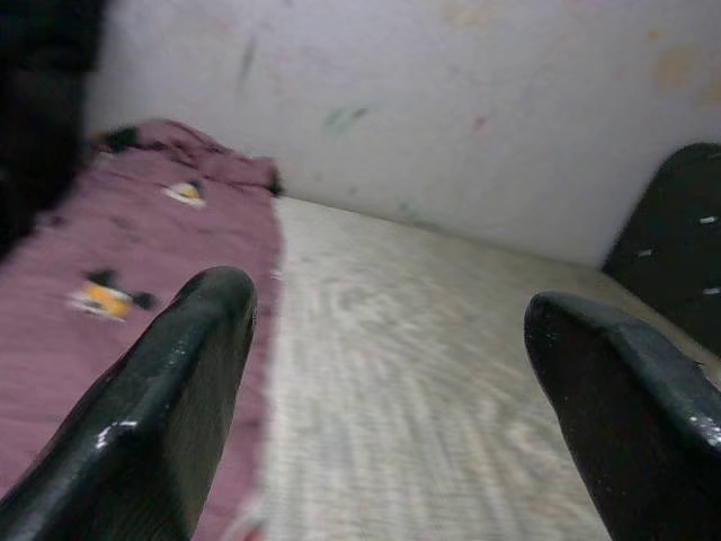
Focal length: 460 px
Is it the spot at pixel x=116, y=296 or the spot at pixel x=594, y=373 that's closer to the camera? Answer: The spot at pixel x=594, y=373
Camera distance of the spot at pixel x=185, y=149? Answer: ~47.1 inches
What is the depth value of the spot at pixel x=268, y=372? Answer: ~26.3 inches
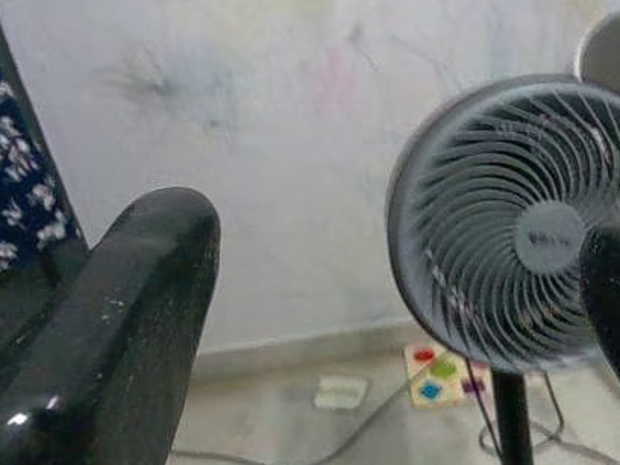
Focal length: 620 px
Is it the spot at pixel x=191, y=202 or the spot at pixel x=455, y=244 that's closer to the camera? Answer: The spot at pixel x=191, y=202
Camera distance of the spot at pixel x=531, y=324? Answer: ~20.2 inches
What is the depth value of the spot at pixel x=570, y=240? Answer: ~19.1 inches
